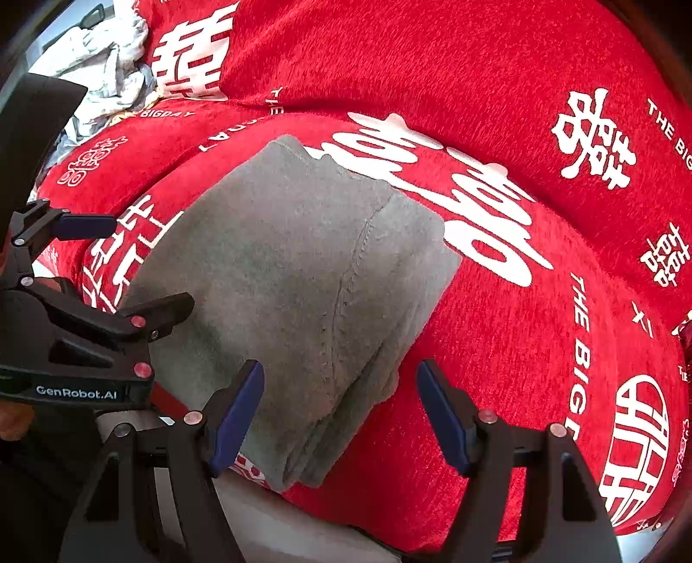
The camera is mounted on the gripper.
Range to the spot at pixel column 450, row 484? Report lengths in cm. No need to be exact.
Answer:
Estimated at 15 cm.
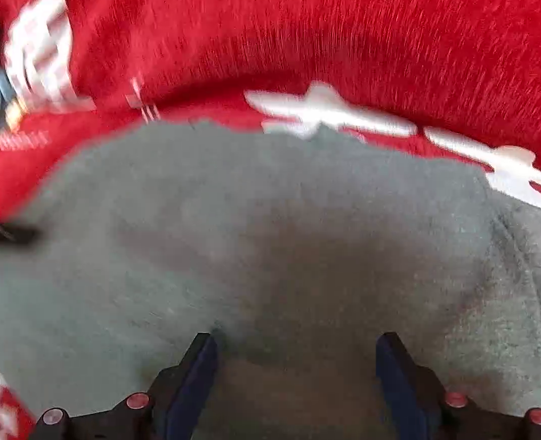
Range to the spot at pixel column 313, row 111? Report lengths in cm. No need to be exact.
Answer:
Estimated at 30 cm.
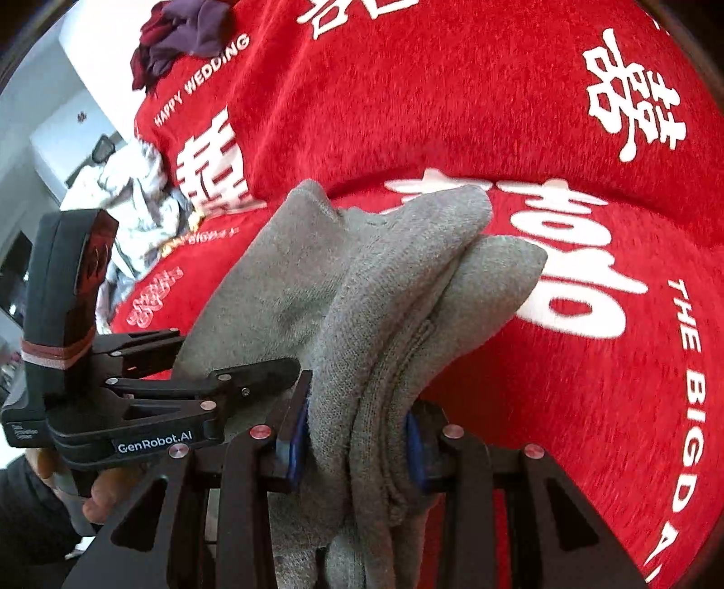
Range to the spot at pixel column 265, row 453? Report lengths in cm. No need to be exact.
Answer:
Estimated at 7 cm.
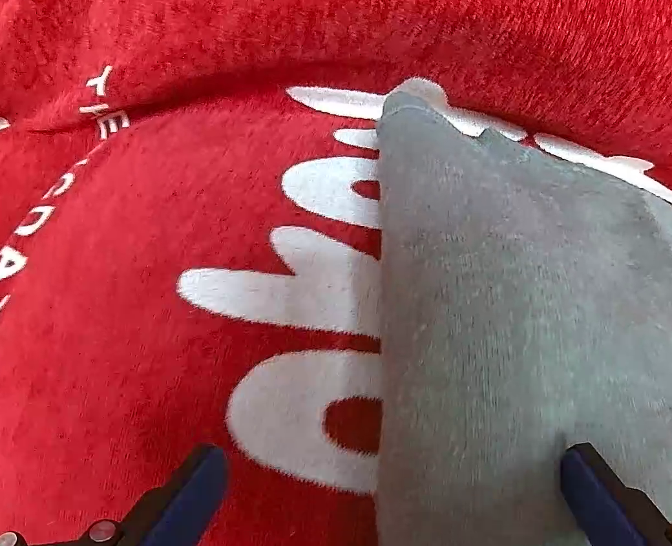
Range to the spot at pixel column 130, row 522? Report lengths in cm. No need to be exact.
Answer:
Estimated at 7 cm.
